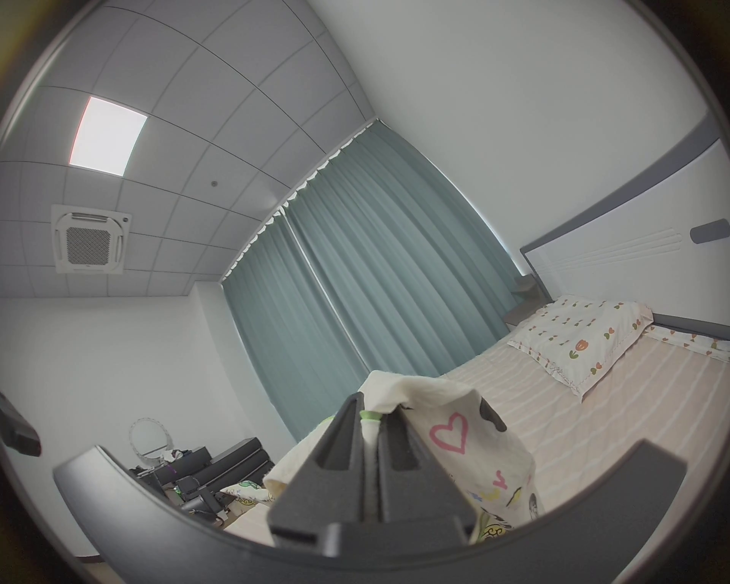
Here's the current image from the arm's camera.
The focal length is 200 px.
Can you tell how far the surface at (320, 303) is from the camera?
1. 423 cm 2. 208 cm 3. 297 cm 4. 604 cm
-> 2. 208 cm
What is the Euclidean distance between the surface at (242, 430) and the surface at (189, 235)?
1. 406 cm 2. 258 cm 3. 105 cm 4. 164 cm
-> 2. 258 cm
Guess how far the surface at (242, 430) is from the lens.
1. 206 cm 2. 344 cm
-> 1. 206 cm
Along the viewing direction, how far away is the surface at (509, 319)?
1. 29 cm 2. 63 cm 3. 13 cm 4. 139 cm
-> 4. 139 cm
